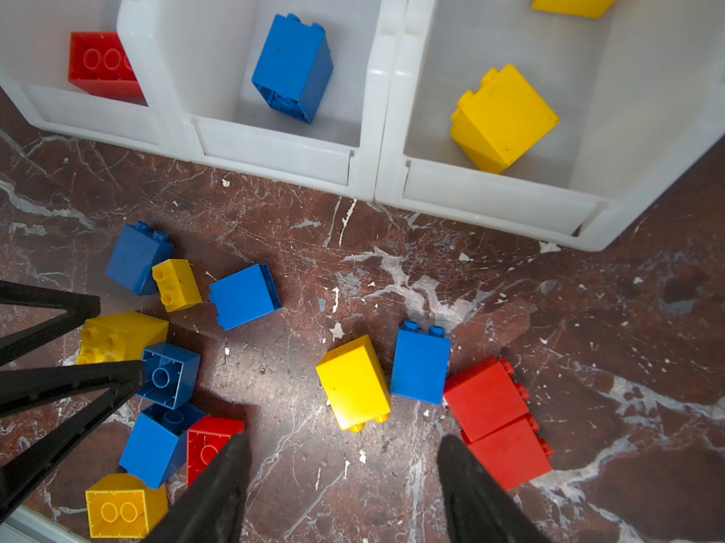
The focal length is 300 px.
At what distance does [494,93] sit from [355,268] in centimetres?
12.0

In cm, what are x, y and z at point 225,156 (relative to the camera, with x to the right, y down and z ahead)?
(-8.2, -6.4, 17.7)

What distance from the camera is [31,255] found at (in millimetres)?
230

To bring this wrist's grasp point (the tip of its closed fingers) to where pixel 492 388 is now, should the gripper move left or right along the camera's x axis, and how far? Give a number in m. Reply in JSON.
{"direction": "right", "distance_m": 0.082}

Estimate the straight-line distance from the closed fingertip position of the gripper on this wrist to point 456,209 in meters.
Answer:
0.122

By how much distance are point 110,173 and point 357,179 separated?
0.657ft

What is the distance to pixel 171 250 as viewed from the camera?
217 mm

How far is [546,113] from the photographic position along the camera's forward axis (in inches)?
6.36

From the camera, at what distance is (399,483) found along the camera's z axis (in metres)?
0.208

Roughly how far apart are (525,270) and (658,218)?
3.05 inches

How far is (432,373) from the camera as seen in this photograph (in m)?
0.189

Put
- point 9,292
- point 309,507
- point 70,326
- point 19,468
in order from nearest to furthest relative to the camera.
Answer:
point 19,468
point 9,292
point 70,326
point 309,507

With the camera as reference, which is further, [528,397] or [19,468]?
[528,397]

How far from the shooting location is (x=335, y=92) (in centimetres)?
20.3

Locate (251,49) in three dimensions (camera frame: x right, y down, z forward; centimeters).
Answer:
(-7.7, -14.4, 20.7)

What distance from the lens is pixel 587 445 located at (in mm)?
198

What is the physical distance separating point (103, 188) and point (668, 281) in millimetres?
386

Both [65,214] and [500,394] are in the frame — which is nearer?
[500,394]

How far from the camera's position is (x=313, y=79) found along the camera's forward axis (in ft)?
0.591

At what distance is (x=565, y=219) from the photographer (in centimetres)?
16.0

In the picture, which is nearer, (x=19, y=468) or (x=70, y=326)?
(x=19, y=468)

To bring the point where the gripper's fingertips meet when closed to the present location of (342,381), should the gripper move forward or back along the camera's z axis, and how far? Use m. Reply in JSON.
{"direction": "forward", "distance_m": 0.083}

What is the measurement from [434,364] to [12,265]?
33.9 cm

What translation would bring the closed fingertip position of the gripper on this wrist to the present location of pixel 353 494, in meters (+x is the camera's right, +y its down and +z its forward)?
(-0.001, 0.093, 0.116)

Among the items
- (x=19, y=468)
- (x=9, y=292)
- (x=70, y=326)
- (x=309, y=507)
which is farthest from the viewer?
(x=309, y=507)

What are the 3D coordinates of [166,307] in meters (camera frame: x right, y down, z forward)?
(-0.134, 0.023, 0.200)

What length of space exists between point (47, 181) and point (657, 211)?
0.427m
